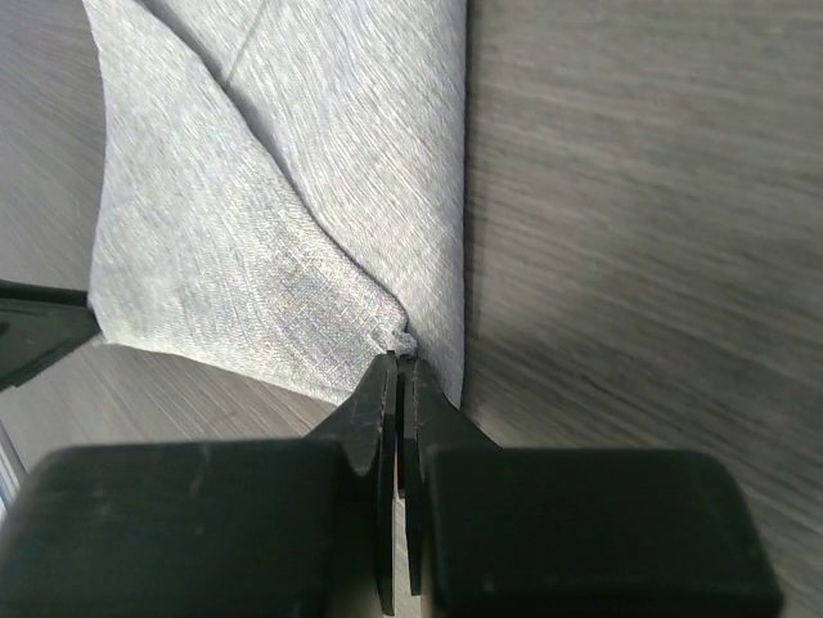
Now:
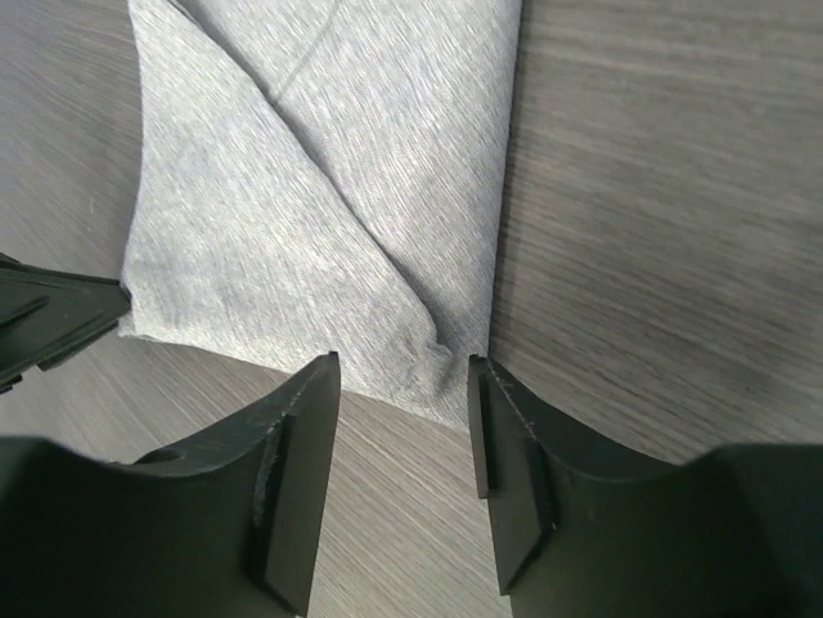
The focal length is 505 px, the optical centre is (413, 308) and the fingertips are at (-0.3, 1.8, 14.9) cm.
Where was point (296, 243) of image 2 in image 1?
[244, 232]
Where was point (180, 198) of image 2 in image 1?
[135, 192]
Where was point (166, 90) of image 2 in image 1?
[123, 80]
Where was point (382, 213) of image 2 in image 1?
[330, 200]
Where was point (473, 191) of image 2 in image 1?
[425, 166]
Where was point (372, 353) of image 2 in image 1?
[334, 349]
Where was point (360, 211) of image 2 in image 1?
[309, 200]
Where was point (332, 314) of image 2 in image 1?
[282, 309]
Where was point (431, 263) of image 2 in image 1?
[392, 253]
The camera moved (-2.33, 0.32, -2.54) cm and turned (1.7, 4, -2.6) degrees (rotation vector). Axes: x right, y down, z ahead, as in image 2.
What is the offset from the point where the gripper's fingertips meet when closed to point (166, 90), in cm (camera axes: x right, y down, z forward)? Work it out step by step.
Match in image 1: (123, 80)
Lens distortion: small
With the camera's turn undone = (123, 80) rotated by (-1.7, -4, 2.6) degrees = (89, 74)
Parallax in x = 89 - 166 = -77 px
Pixels from centre = 89 - 413 = -324 px
Depth = (focal length * move right - pixels from centre * move ahead) / parallax = (505 * (-2.33) - (-324) * (-2.54)) / (-77) = (-1176.65 - 822.96) / (-77) = -1999.61 / (-77) = 26.0 cm
Right of the camera ≈ -12.9 cm
Down from the camera ≈ -11.3 cm
Offset = (right, down, depth) - fingertips = (-12.9, -11.3, 26.0) - (-0.3, 1.8, 14.9) = (-12.6, -13.1, 11.1) cm
Between the fingers? no
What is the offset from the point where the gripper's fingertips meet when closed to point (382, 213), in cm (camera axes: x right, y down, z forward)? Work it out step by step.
Match in image 1: (330, 200)
Lens distortion: small
With the camera's turn undone = (330, 200) rotated by (-1.7, -4, 2.6) degrees = (299, 210)
Parallax in x = 299 - 382 = -83 px
Pixels from centre = 299 - 413 = -114 px
Depth = (focal length * move right - pixels from centre * move ahead) / parallax = (505 * (-2.33) - (-114) * (-2.54)) / (-83) = (-1176.65 - 289.56) / (-83) = -1466.21 / (-83) = 17.7 cm
Right of the camera = (x - centre x) * depth / focal length = (382 - 413) * 17.7 / 505 = -1.1 cm
Down from the camera = (y - centre y) * depth / focal length = (213 - 308) * 17.7 / 505 = -3.3 cm
Offset = (right, down, depth) - fingertips = (-1.1, -3.3, 17.7) - (-0.3, 1.8, 14.9) = (-0.8, -5.1, 2.8) cm
Between the fingers? no
